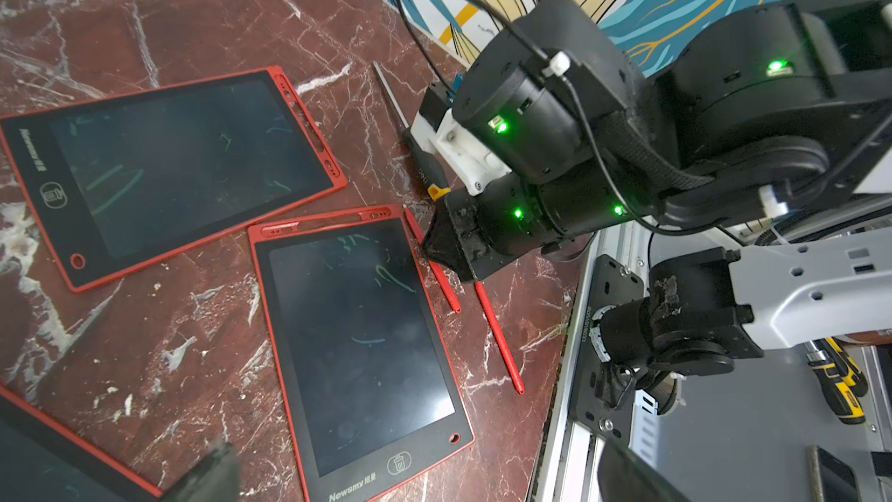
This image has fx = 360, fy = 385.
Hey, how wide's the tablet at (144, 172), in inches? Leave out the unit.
5.6

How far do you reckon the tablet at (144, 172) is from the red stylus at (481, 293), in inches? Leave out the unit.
12.5

